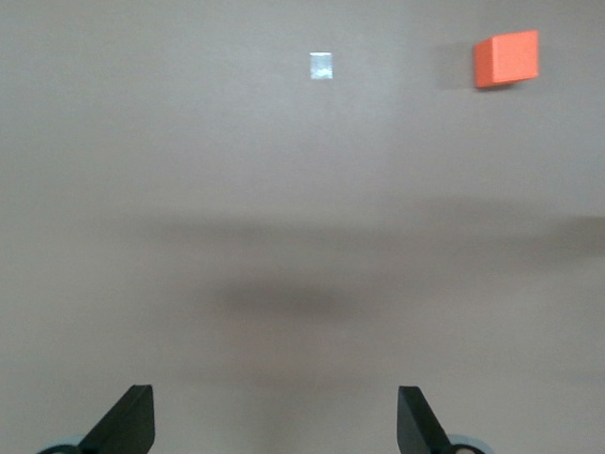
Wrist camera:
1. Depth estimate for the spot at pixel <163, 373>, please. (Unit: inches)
22.4 in
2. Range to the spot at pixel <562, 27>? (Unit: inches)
19.5 in
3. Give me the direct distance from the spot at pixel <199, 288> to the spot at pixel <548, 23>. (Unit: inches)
21.2 in
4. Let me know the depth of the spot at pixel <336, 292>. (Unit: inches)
21.8 in
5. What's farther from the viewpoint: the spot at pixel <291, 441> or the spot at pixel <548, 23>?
the spot at pixel <291, 441>
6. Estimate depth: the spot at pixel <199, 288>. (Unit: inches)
21.5 in
